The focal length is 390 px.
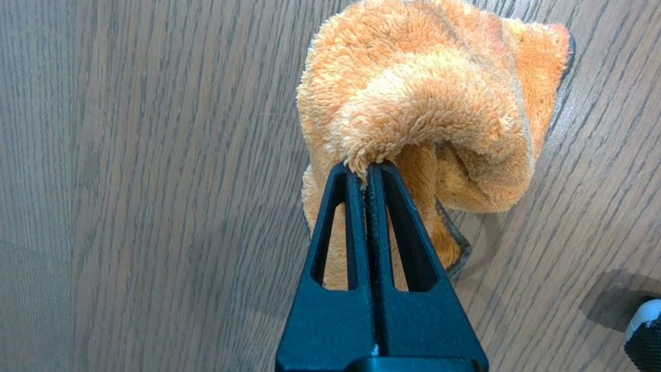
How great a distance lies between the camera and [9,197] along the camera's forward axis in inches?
11.11

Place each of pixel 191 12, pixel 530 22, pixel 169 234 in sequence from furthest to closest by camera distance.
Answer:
1. pixel 169 234
2. pixel 191 12
3. pixel 530 22

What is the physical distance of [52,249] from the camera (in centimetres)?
28.8

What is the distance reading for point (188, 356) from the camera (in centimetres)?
28.6

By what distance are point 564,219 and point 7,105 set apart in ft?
1.179

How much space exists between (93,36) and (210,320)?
0.200m

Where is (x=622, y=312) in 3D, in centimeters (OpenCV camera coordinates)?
(16.5, 7.1, 21.6)

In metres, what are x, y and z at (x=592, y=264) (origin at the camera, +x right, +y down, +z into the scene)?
(0.145, 0.043, 0.212)

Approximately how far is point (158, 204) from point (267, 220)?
7.6 centimetres

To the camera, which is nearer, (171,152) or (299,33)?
(299,33)

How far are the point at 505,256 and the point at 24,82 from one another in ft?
1.064

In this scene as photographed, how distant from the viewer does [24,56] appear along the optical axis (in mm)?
249

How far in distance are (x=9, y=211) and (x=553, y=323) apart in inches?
14.93

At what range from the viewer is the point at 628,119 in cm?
19.1

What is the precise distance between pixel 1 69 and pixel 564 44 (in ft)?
1.105

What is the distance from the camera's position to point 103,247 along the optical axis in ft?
0.909

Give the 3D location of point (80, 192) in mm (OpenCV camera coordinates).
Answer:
(-175, 5, 269)

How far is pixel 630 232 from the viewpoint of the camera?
205 mm

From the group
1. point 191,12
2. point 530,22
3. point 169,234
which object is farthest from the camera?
point 169,234

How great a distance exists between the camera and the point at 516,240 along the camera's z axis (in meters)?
0.217

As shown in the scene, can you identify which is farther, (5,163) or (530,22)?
(5,163)

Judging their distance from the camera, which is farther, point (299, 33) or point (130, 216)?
point (130, 216)

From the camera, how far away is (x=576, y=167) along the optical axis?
20.1 cm
